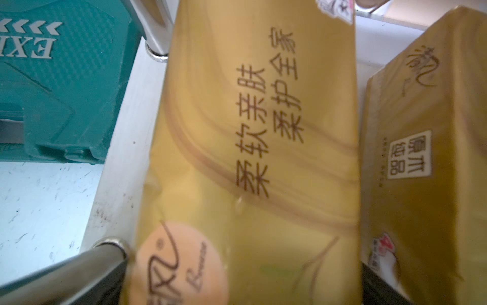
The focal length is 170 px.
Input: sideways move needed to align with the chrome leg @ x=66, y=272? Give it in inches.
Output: 3.2 inches to the left
